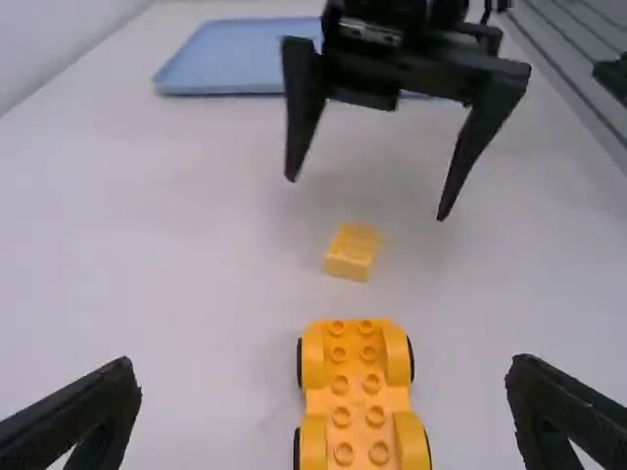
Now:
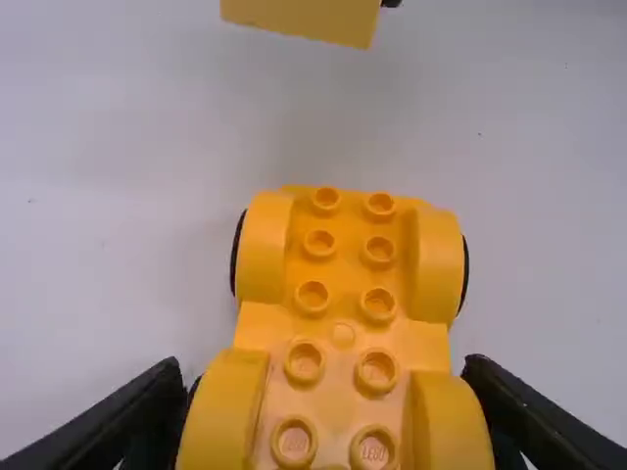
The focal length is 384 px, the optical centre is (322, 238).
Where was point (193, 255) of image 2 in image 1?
[269, 355]
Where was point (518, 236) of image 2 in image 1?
[456, 335]
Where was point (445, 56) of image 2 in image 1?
[418, 204]
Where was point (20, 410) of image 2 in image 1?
[194, 441]
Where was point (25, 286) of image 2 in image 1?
[183, 376]
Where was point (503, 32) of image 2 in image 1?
hidden
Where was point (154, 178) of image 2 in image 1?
[242, 307]
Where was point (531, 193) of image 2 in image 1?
[467, 305]
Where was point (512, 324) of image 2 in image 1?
[448, 390]
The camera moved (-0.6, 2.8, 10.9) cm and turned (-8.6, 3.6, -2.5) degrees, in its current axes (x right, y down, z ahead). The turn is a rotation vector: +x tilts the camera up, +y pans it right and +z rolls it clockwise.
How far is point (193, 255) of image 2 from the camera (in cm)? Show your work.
In image 1: (269, 355)
Lens distortion: small
Corrected for the turn = (269, 355) rotated by (8.6, -3.6, 2.5) degrees = (243, 292)
Shift in x = 243 - 193 = 50 px
Pixels from centre = 243 - 322 = -79 px
Depth = (focal length * move right - pixels from centre * move ahead) / shift = (384 * (-0.6) - (-79) * 10.9) / 50 = (-230.4 - (-861.1)) / 50 = 630.7 / 50 = 12.6 cm
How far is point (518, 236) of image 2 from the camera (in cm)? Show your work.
In image 1: (456, 335)
Lens distortion: small
Corrected for the turn = (456, 335) rotated by (8.6, -3.6, 2.5) degrees = (423, 279)
Shift in x = 423 - 518 = -95 px
Pixels from centre = 423 - 322 = 101 px
Depth = (focal length * move right - pixels from centre * move ahead) / shift = (384 * (-0.6) - 101 * 10.9) / (-95) = (-230.4 - 1100.9) / (-95) = -1331.3 / (-95) = 14.0 cm
